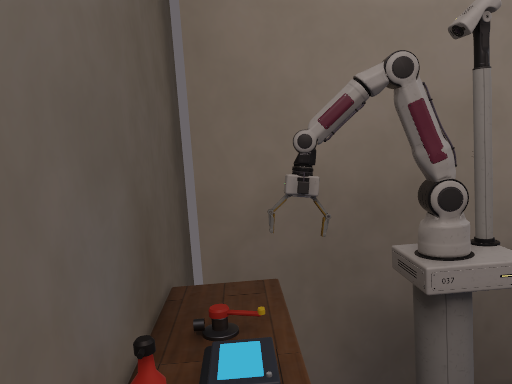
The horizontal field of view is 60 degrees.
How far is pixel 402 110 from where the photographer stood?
50.00 inches

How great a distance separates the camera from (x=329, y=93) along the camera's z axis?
1.963 m

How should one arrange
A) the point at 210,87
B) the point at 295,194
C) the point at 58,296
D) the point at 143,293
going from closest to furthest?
the point at 58,296 → the point at 143,293 → the point at 295,194 → the point at 210,87

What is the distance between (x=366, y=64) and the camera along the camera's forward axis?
1.957 meters

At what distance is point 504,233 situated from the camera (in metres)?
2.067

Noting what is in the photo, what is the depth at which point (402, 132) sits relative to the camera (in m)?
1.996

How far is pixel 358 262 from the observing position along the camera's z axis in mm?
2051

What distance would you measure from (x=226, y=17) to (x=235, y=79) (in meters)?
0.265

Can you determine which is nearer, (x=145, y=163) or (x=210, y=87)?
(x=145, y=163)

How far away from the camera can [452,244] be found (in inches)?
49.55

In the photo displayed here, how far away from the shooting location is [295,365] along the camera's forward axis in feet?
3.264

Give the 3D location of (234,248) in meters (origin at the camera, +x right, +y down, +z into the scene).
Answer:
(-0.098, 0.258, 2.018)

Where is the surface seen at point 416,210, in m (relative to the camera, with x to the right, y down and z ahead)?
(0.740, 0.085, 2.037)

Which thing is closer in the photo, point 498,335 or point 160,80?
point 160,80

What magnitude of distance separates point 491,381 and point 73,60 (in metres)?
2.305

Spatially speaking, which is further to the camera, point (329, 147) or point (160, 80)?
point (329, 147)

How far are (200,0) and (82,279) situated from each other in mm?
1500

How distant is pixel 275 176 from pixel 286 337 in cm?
96.1

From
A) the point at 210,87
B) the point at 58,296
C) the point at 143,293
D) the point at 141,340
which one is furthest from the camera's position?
the point at 210,87

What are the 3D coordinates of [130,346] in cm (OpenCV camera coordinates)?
(-29.2, 35.9, 102.7)

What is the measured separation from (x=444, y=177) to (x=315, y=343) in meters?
1.145

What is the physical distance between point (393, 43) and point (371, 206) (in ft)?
2.397

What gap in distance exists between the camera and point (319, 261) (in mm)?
2042
